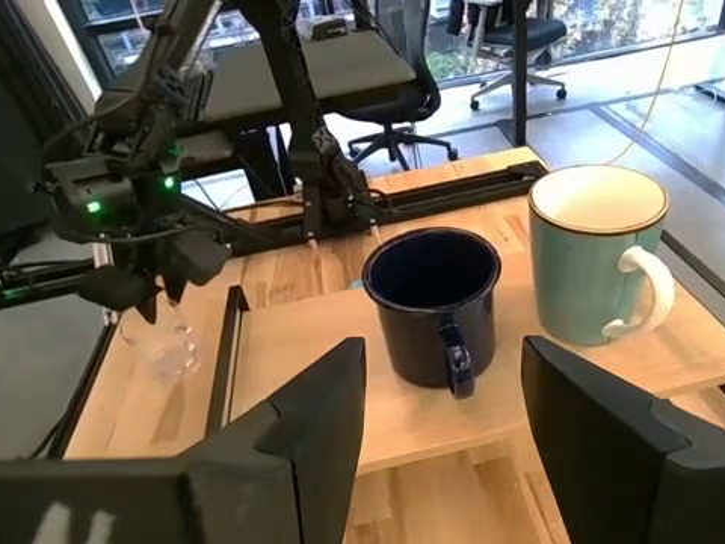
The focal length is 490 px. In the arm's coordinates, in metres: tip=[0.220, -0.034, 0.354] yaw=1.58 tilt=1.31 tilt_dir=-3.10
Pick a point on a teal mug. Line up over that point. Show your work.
Teal mug: at (600, 204)
Where the gripper would land: below the image
Offset right in the image ~ 0.117 m
Offset up in the image ~ 0.229 m
Image right, in the arm's axes = (cos(yaw), sin(yaw)) = (cos(1.58), sin(1.58)) = (-0.009, 1.000)
Image up, in the arm's axes = (-sin(yaw), cos(yaw)) = (-1.000, -0.009)
Move = offset right * image right + offset up * image up = 0.117 * (-0.009, 1.000) + 0.229 * (-1.000, -0.009) = (-0.230, 0.115) m
Target = tip + move = (0.220, -0.034) + (-0.230, 0.115) = (-0.010, 0.081) m
Distance to move = sqrt((-0.230)**2 + 0.115**2) = 0.257 m
Already lined up (within 0.02 m)? 0.257 >= 0.02, so no
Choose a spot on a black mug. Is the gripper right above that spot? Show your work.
Black mug: at (432, 271)
Where the gripper would land: below the image
Offset right in the image ~ -0.006 m
Offset up in the image ~ 0.256 m
Image right, in the arm's axes = (cos(yaw), sin(yaw)) = (cos(1.58), sin(1.58)) = (-0.009, 1.000)
Image up, in the arm's axes = (-sin(yaw), cos(yaw)) = (-1.000, -0.009)
Move = offset right * image right + offset up * image up = -0.006 * (-0.009, 1.000) + 0.256 * (-1.000, -0.009) = (-0.256, -0.008) m
Target = tip + move = (0.220, -0.034) + (-0.256, -0.008) = (-0.036, -0.042) m
Distance to move = sqrt((-0.256)**2 + (-0.008)**2) = 0.256 m
Lined up (within 0.02 m)? 0.256 >= 0.02, so no
